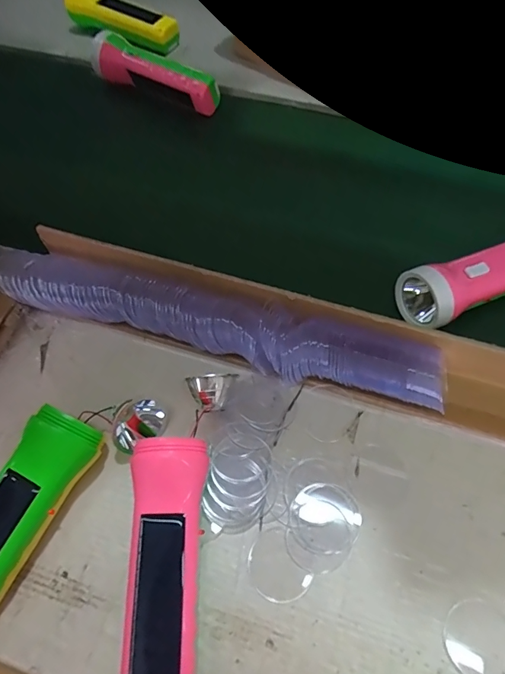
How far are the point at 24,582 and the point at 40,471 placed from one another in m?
0.077

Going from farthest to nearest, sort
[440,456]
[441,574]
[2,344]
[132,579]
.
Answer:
[2,344] > [440,456] > [441,574] > [132,579]

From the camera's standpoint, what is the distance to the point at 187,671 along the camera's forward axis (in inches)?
9.35

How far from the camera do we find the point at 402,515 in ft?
0.973

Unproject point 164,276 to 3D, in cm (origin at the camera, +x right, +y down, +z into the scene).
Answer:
(-7.0, -4.8, 34.0)

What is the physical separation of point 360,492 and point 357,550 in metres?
0.037

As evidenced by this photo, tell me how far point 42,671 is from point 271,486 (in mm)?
176

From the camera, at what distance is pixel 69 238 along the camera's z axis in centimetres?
36.0

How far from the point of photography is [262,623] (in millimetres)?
272

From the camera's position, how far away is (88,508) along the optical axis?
305 millimetres

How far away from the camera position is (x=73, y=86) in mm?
655

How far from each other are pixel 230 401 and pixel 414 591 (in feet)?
0.570

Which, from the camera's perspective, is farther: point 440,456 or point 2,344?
point 2,344

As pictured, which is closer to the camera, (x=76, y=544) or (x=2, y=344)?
(x=76, y=544)

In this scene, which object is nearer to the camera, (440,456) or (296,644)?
(296,644)

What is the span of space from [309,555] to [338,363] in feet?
0.430

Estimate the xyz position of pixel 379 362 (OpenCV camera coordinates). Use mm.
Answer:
(89, 18, 301)

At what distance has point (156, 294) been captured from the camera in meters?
0.334

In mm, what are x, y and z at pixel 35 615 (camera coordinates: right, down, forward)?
(-139, 178, 275)

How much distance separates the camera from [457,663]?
0.850ft

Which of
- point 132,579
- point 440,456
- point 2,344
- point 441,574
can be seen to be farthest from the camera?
point 2,344

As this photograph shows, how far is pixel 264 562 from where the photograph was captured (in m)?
0.287

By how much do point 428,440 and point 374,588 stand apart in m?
0.108
